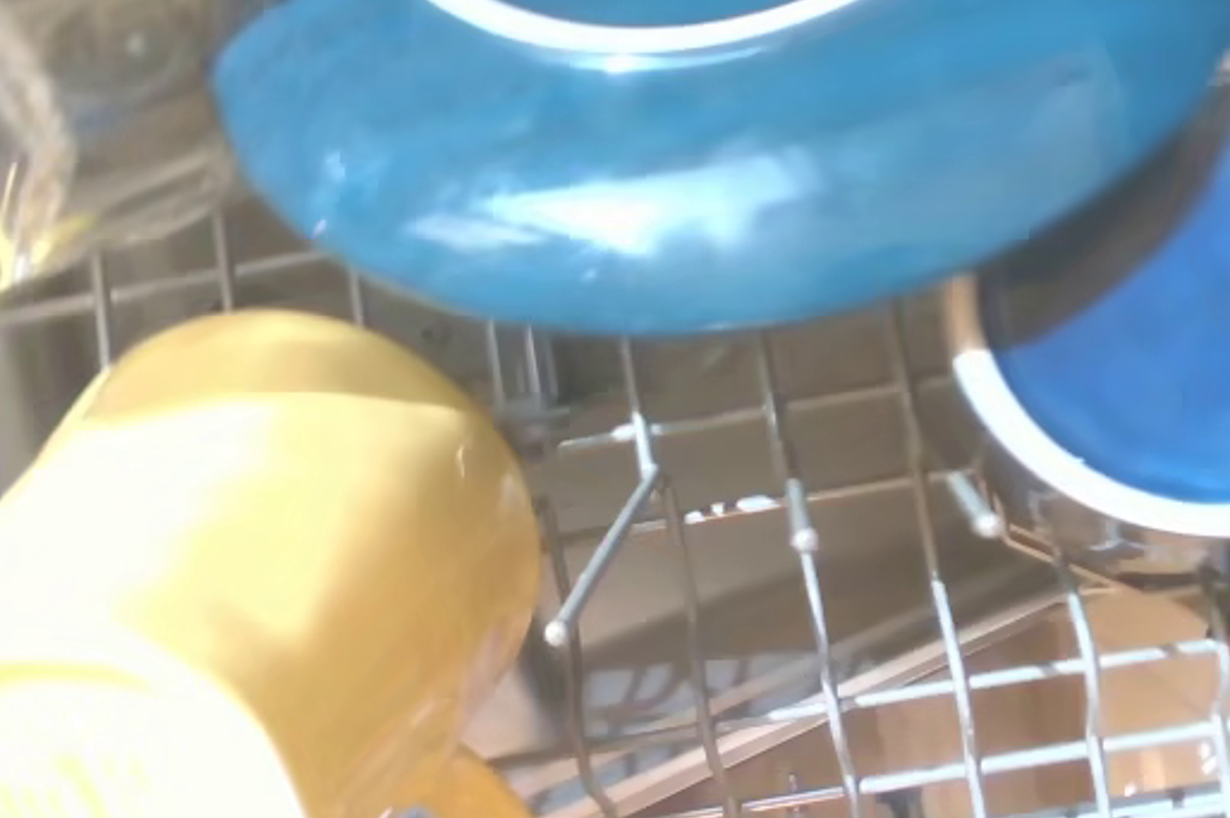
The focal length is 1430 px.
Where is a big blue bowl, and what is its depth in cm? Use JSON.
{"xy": [723, 94], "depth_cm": 23.1}
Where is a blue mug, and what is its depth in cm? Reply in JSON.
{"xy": [1224, 343], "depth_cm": 24.1}
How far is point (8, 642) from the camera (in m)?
0.210
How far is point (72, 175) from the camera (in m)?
0.255
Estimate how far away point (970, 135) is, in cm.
22.5
